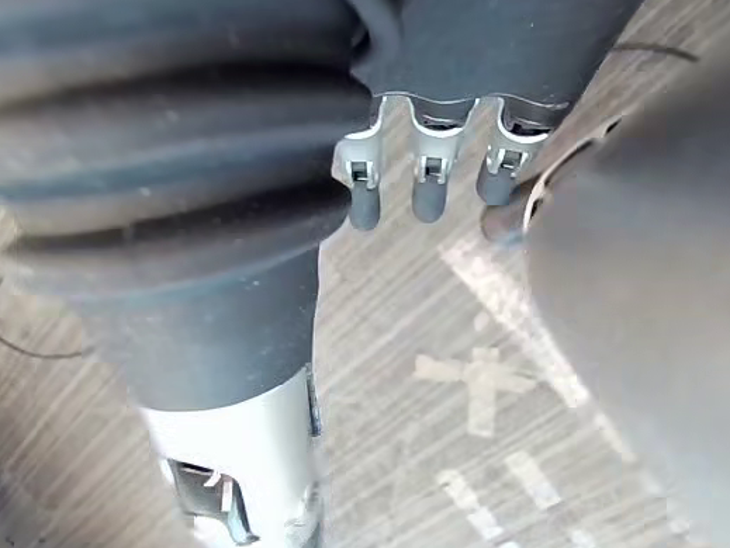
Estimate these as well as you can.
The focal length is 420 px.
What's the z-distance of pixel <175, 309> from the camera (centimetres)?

5.0cm

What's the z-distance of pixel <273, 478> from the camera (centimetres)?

7.0cm

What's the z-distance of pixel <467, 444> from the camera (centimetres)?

67.6cm

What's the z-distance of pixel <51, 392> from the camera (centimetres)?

93.1cm

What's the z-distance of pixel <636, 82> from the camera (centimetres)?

48.2cm

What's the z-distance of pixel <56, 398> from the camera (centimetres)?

93.0cm

